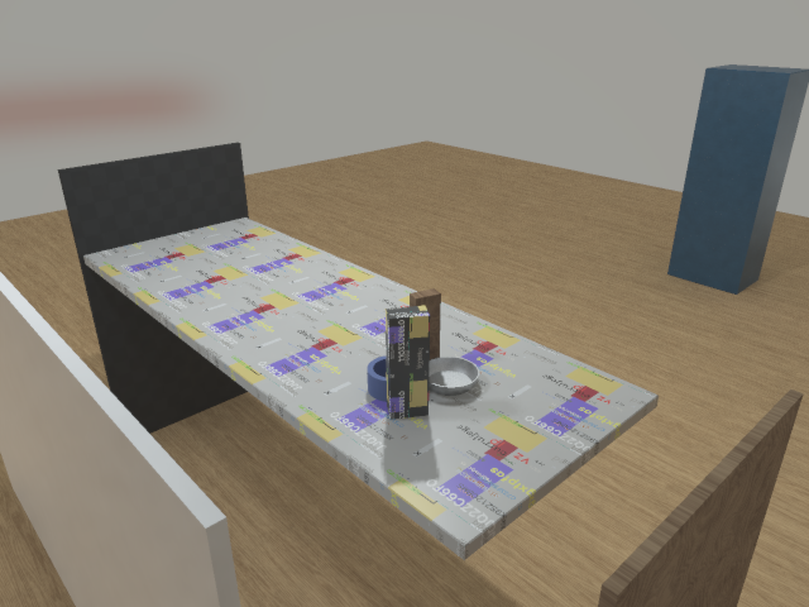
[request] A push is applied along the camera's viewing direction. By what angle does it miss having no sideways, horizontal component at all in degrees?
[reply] 65°
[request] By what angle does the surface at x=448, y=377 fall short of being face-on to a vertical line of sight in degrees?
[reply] 1°
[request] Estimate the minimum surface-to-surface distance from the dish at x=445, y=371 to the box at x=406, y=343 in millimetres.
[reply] 27 millimeters
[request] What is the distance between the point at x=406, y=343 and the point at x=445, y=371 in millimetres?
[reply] 239 millimeters
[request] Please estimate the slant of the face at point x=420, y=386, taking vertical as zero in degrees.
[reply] 0°
